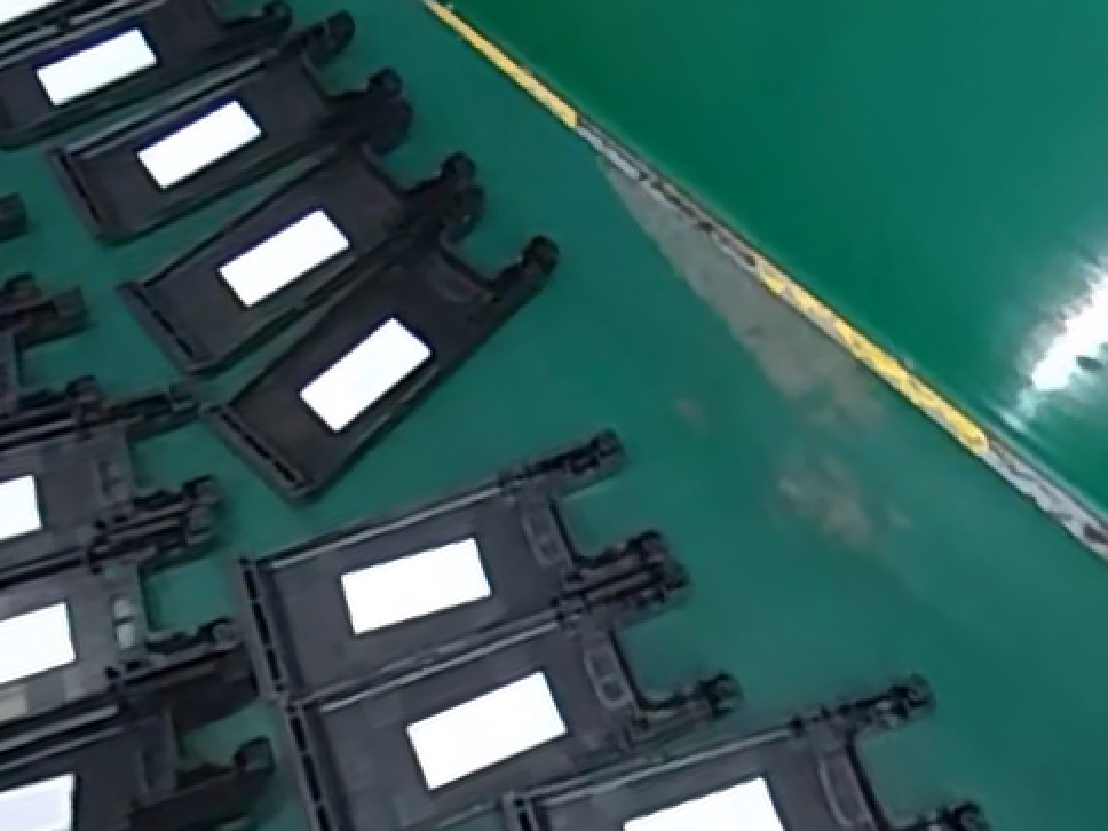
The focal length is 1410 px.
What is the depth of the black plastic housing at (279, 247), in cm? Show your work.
Opposite edges: (152, 334), (464, 154)
True size ≈ 10.6 cm
Size in pixels = √((464 − 152)² + (334 − 154)²) = 360 px
Depth = focal length × true size ÷ size in pixels = 1410 × 10.6 ÷ 360 = 41.5 cm
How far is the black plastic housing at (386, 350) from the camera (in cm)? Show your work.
Opposite edges: (276, 488), (548, 237)
True size ≈ 10.4 cm
Size in pixels = √((548 − 276)² + (488 − 237)²) = 370 px
Depth = focal length × true size ÷ size in pixels = 1410 × 10.4 ÷ 370 = 39.6 cm
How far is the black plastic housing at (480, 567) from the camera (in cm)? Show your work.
Opposite edges: (260, 678), (659, 536)
True size ≈ 10.8 cm
Size in pixels = √((659 − 260)² + (678 − 536)²) = 424 px
Depth = focal length × true size ÷ size in pixels = 1410 × 10.8 ÷ 424 = 35.9 cm
